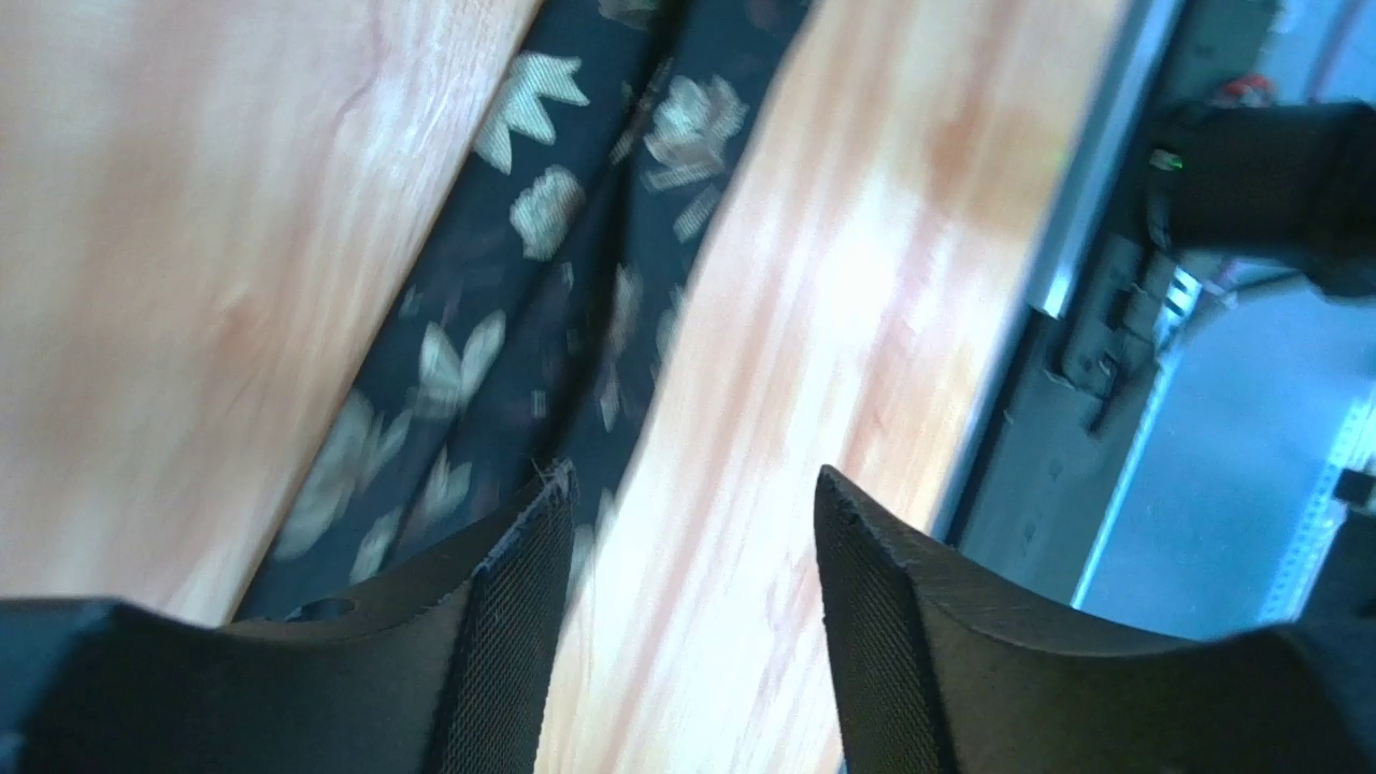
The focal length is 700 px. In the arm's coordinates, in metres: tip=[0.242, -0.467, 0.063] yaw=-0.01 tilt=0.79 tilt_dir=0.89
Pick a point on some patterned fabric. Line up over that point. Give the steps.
Patterned fabric: pixel (503, 385)
Where the gripper would land: (598, 420)
Gap right in the picture ≈ -0.024 m
Gap up in the picture ≈ 0.013 m
Picture right, in the arm's axes = (cos(yaw), sin(yaw)) = (cos(-0.01), sin(-0.01)) = (1.000, -0.010)
Picture up, in the arm's axes = (-sin(yaw), cos(yaw)) = (0.010, 1.000)
Move = gap right × picture right + gap up × picture up = -0.024 × (1.000, -0.010) + 0.013 × (0.010, 1.000) = (-0.024, 0.013) m
New position = tip + move = (0.242, -0.467) + (-0.024, 0.013) = (0.218, -0.454) m
Distance to move = √((-0.024)² + 0.013²) = 0.027 m
Lined up already (within 0.02 m)? 0.027 ≥ 0.02, so no
